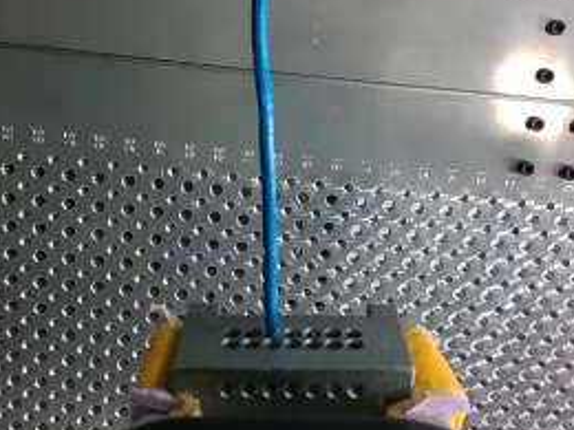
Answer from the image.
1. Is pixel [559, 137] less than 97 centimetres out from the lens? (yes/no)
yes
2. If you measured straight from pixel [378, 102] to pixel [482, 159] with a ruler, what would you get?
8.1 centimetres
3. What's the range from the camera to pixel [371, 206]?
46.0 centimetres
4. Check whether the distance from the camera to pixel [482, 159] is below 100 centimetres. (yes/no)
yes
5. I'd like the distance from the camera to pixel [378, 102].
44.1 centimetres
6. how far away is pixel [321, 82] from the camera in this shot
43.8 centimetres
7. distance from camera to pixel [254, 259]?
47.2 centimetres
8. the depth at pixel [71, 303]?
47.7 centimetres
